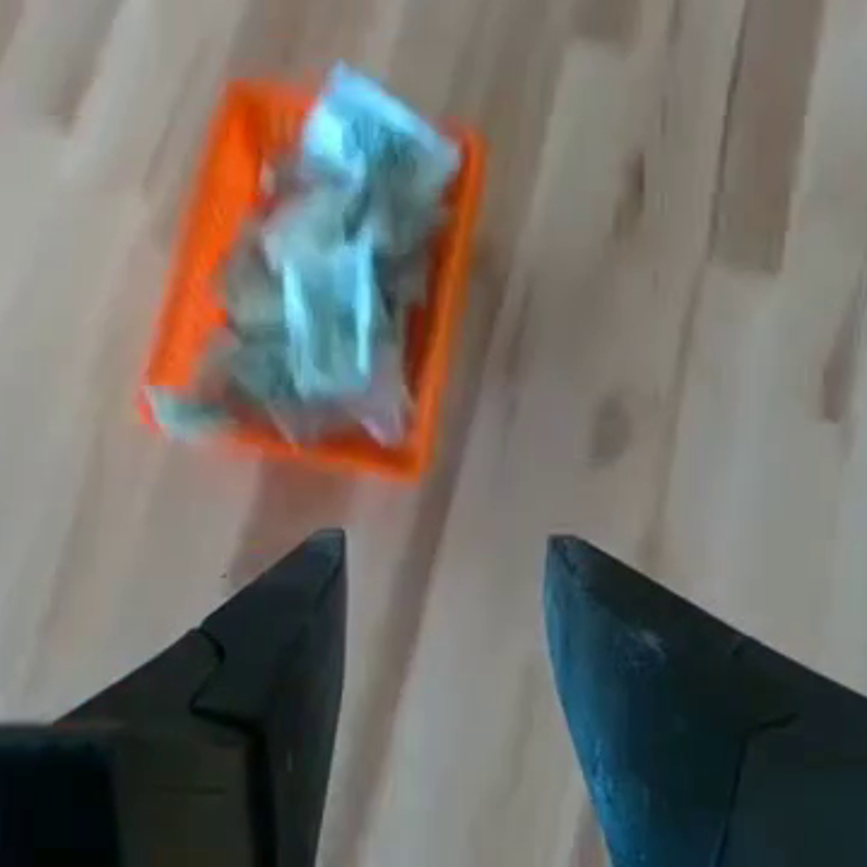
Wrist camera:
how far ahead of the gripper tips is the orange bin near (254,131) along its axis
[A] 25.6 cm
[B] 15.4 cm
A
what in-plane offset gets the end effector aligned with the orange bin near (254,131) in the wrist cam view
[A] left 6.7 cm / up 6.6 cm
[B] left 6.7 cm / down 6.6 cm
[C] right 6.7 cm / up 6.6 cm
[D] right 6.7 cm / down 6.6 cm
A
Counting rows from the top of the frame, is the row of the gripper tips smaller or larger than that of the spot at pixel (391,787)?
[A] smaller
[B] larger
A
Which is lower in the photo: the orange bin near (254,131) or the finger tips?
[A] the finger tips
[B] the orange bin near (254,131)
A
